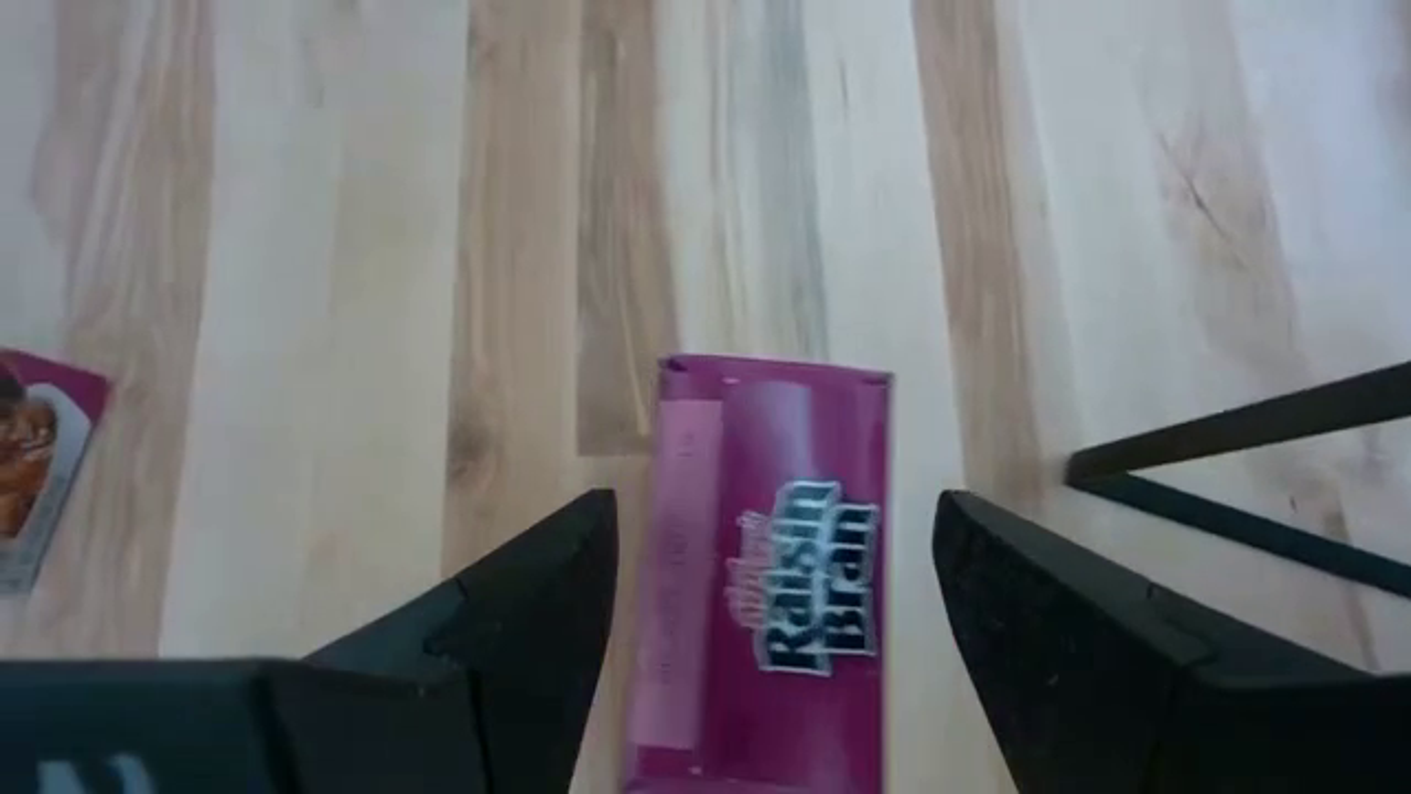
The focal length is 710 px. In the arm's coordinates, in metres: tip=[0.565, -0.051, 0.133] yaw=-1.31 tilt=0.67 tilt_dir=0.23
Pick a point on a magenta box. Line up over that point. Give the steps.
Magenta box: pixel (757, 684)
Going straight down, the gripper lands at: (779, 523)
Error right in the image ≈ -0.003 m
Error up in the image ≈ -0.024 m
Image right, in the arm's axes = (cos(yaw), sin(yaw)) = (cos(-1.31), sin(-1.31)) = (0.258, -0.966)
Image up, in the arm's axes = (-sin(yaw), cos(yaw)) = (0.966, 0.258)
Move = error right * image right + error up * image up = -0.003 * (0.258, -0.966) + (-0.024) * (0.966, 0.258) = (-0.024, -0.003) m
New position = tip + move = (0.565, -0.051) + (-0.024, -0.003) = (0.541, -0.054) m
Length of the move = sqrt((-0.024)^2 + (-0.003)^2) = 0.024 m
Lined up before moving (within 0.02 m)? 0.024 >= 0.02, so no
